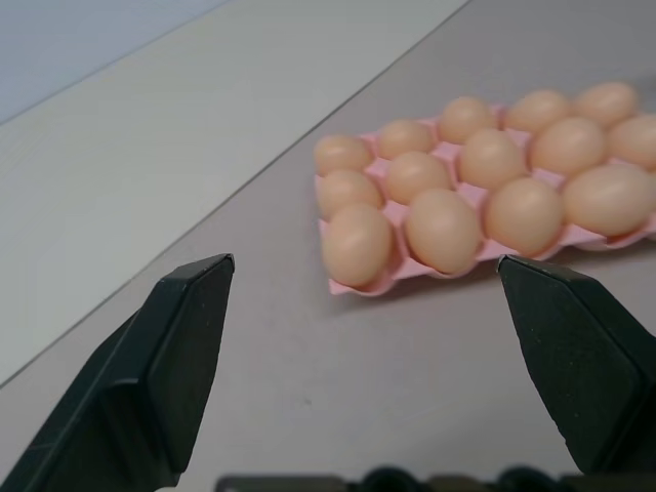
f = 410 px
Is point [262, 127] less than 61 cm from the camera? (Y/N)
Y

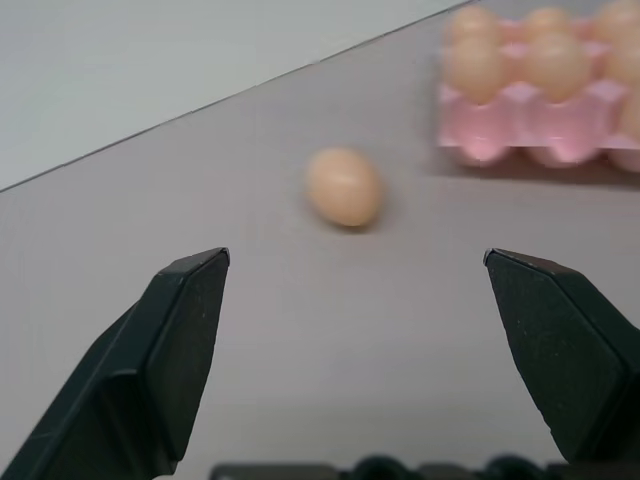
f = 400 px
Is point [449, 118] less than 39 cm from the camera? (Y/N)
Y

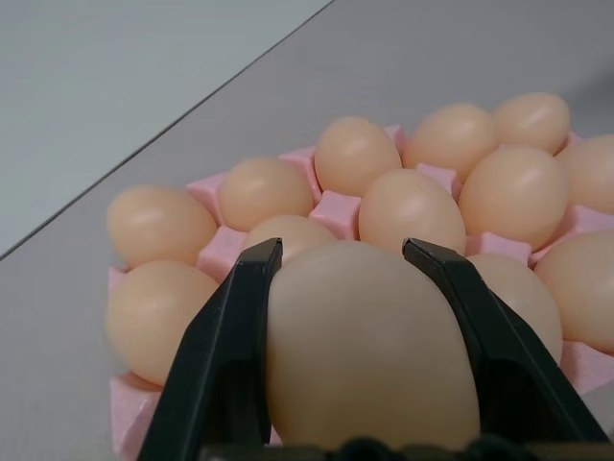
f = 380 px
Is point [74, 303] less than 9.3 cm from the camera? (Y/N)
N

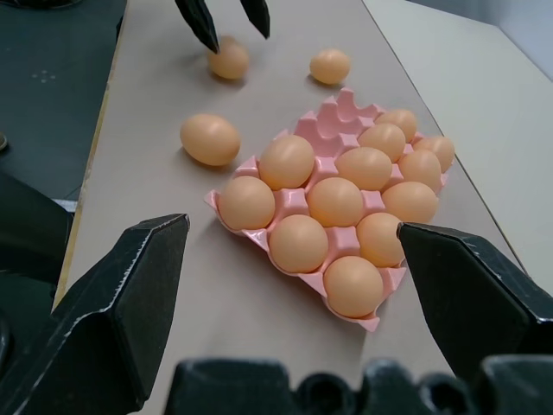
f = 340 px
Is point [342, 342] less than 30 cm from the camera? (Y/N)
Y

